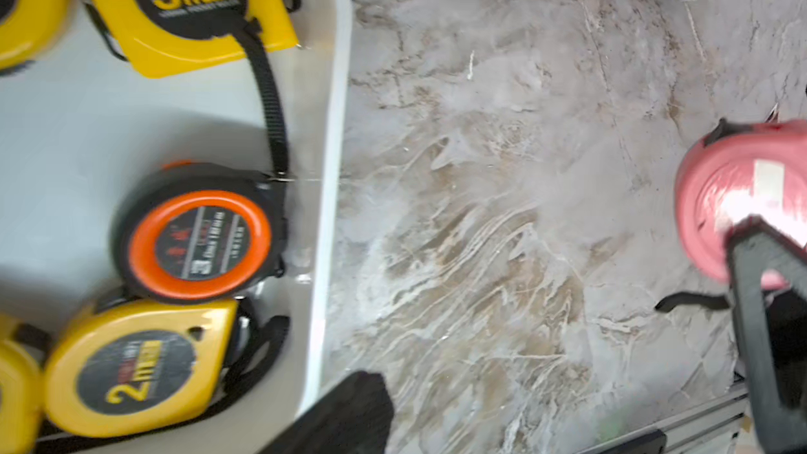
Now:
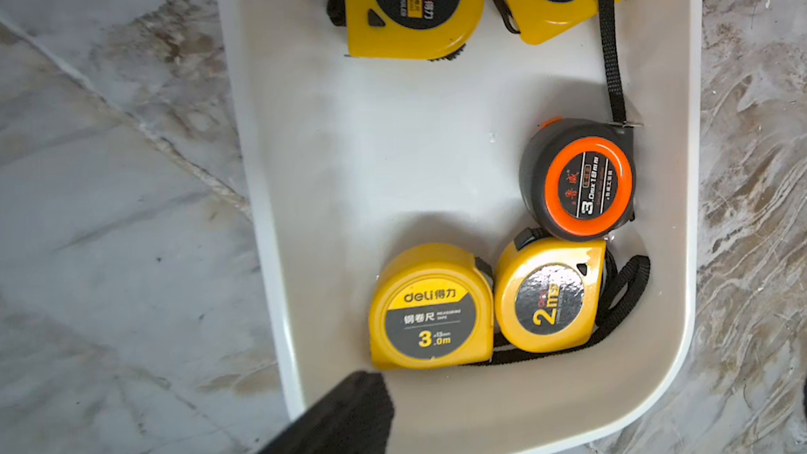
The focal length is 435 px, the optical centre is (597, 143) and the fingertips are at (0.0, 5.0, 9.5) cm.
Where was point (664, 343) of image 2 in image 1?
[282, 412]
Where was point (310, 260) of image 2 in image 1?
out of view
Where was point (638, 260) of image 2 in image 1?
[279, 321]
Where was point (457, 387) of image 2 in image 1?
out of view
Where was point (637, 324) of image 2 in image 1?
[263, 393]
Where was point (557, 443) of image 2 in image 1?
out of view
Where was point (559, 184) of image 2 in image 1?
[158, 241]
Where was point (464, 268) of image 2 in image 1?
out of view
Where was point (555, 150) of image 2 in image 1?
[154, 203]
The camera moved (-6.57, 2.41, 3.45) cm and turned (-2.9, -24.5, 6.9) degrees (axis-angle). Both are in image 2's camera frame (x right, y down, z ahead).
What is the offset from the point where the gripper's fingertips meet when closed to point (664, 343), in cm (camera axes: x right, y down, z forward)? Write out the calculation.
Match in image 1: (282, 412)
Lens distortion: small
Corrected for the turn = (282, 412) rotated by (2.9, 24.5, -6.9) degrees = (538, 362)
Shift in x = 538 - 664 = -126 px
Pixels from centre = 538 - 597 = -59 px
Depth = (focal length × move right - pixels from centre × move ahead) / shift = (435 × (-6.57) - (-59) × 3.45) / (-126) = (-2857.95 - (-203.55)) / (-126) = -2654.4 / (-126) = 21.1 cm
Right of the camera ≈ 3.2 cm
Down from the camera ≈ 9.0 cm
Offset = (right, down, depth) - fingertips = (3.2, 9.0, 21.1) - (0.0, 5.0, 9.5) = (3.2, 4.0, 11.6) cm
Is that point where the fingertips would close? no
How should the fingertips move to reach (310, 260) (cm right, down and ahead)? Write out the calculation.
Match in image 1: out of view, so can't triangulate
Depth ≈ 16.6 cm
Right of the camera ≈ -10.9 cm
Down from the camera ≈ 4.1 cm
Offset = (right, down, depth) - fingertips = (-10.9, 4.1, 16.6) - (0.0, 5.0, 9.5) = (-10.9, -0.9, 7.1) cm
Is that point where the fingertips would close? no
